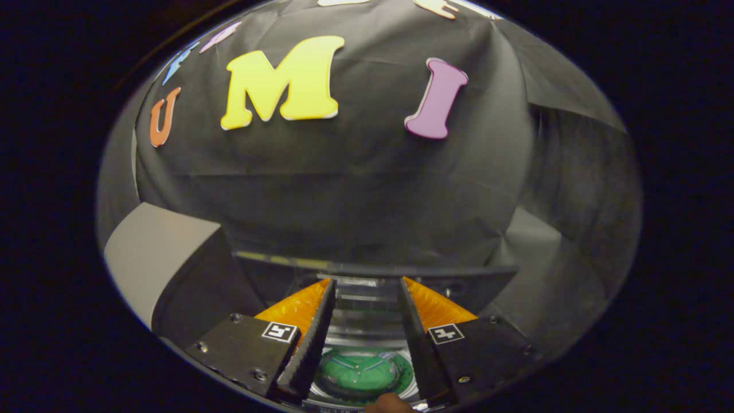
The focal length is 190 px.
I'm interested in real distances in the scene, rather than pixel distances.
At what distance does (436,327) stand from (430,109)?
0.514m

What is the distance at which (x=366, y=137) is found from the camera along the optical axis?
43.7 centimetres

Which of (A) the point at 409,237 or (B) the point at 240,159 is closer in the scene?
(B) the point at 240,159

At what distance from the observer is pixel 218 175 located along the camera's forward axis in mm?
427

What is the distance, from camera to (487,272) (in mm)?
178

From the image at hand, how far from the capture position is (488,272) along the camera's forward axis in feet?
0.585

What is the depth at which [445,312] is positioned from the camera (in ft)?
0.294

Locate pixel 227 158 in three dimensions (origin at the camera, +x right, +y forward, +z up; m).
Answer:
(-0.433, 0.403, 0.176)

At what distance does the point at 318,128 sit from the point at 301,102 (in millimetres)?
94

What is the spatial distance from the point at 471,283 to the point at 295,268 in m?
0.204

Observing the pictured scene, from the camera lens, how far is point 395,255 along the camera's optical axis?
25.75 inches

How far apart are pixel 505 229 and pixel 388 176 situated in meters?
0.469

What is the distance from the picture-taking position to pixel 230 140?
0.372 m

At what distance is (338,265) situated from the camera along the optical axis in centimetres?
17.8

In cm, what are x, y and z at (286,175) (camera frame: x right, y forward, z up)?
(-24.0, 47.0, 10.7)

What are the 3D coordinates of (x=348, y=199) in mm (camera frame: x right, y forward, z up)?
(-70, 541, 32)

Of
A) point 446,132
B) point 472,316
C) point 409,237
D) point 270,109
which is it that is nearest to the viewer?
point 472,316

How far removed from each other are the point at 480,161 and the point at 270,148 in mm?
607

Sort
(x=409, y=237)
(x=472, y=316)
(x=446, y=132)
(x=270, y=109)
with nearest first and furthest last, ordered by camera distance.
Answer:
1. (x=472, y=316)
2. (x=270, y=109)
3. (x=446, y=132)
4. (x=409, y=237)

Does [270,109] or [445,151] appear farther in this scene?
[445,151]

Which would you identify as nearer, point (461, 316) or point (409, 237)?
point (461, 316)

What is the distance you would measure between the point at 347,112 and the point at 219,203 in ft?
1.781

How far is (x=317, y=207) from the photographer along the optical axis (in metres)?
0.540
